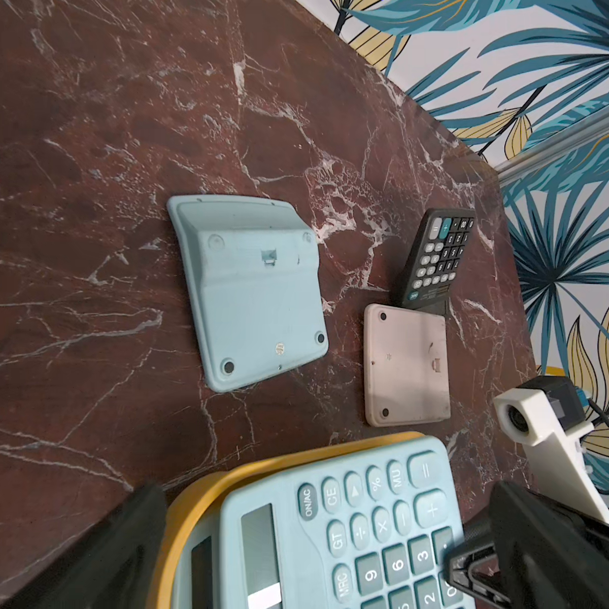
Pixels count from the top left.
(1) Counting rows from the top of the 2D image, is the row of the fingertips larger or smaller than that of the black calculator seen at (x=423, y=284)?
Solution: Larger.
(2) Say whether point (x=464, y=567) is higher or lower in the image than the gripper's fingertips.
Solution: Lower.
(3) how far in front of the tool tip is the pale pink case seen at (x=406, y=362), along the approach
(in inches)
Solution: 9.6 in.
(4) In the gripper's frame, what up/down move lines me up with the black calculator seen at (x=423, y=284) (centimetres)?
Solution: Down: 7.9 cm.
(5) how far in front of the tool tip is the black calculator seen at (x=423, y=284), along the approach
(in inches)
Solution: 12.4 in.
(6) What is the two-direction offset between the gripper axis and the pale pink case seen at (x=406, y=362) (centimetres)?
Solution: Right: 8.8 cm, down: 13.5 cm.
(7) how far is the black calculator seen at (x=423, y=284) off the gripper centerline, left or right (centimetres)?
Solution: Right: 11.8 cm.
